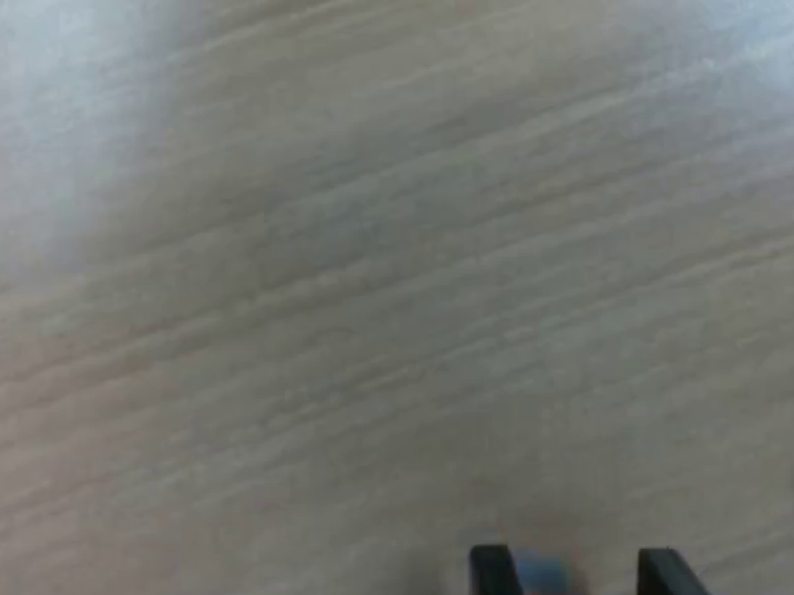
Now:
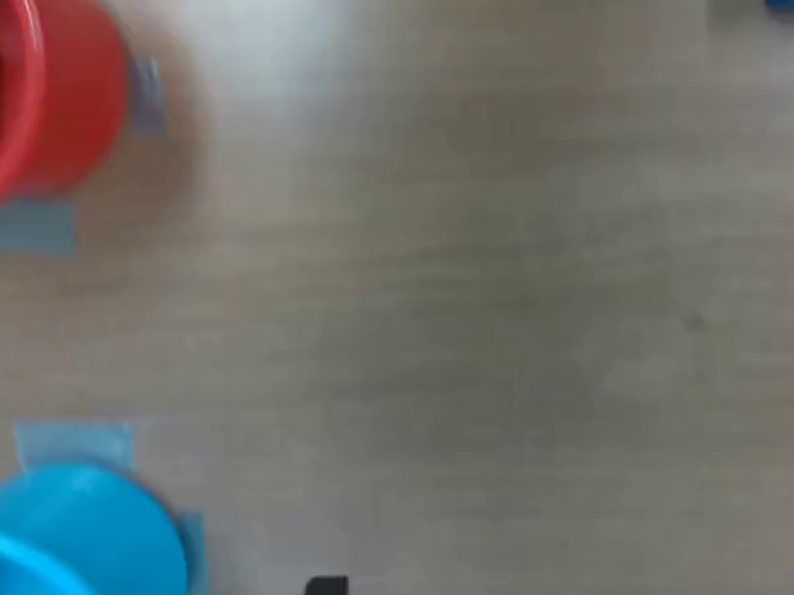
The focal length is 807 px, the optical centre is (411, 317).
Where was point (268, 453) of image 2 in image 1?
out of view
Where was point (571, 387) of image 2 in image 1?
out of view
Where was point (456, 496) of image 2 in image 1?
out of view
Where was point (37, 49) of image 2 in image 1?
out of view
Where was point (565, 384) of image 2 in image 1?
out of view
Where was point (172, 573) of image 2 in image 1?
out of view
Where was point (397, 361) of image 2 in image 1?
out of view
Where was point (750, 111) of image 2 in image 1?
out of view
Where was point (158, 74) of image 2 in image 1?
out of view
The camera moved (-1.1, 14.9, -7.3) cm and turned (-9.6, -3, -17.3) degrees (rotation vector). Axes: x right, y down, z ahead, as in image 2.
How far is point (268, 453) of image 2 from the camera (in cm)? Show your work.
Same point in image 1: out of view, so can't triangulate
Estimated depth ≈ 29.9 cm
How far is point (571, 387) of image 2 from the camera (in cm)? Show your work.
Same point in image 1: out of view, so can't triangulate
Estimated depth ≈ 28.7 cm
